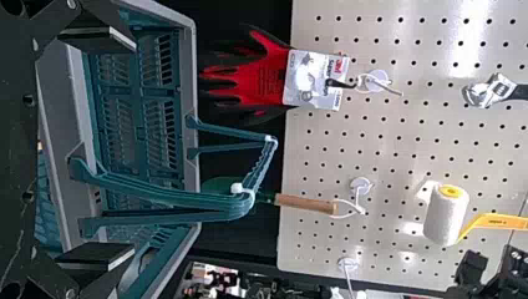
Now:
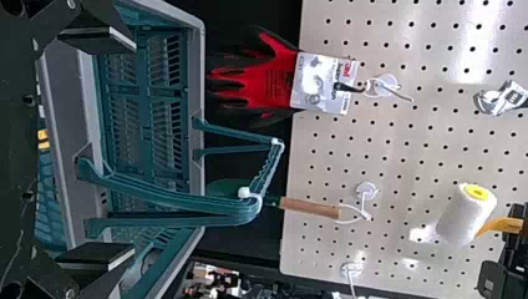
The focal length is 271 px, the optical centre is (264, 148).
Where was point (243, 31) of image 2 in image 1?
[235, 30]
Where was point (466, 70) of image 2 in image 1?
[455, 64]
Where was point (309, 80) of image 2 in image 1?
[301, 77]
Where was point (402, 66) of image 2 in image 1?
[393, 61]
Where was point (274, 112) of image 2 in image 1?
[267, 110]
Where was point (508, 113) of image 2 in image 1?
[496, 106]
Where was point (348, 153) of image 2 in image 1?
[341, 149]
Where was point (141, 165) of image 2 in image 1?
[136, 165]
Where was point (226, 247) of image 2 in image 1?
[223, 245]
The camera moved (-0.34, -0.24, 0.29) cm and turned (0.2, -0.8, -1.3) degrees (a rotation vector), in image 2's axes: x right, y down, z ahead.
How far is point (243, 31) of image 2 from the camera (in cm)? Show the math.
Same point in image 1: (235, 30)
Lens distortion: small
With the camera's turn undone = (235, 30) rotated by (-0.2, 0.8, 1.3) degrees = (242, 31)
Disparity in x = 242 - 243 = -1 px, too small to triangulate
Depth by eye: about 48.2 cm
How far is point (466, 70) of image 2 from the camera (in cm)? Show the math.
Same point in image 1: (455, 64)
Lens distortion: small
With the camera's turn undone = (455, 64) rotated by (-0.2, 0.8, 1.3) degrees = (462, 69)
Disparity in x = 462 - 466 = -4 px, too small to triangulate
Depth by eye: about 38.8 cm
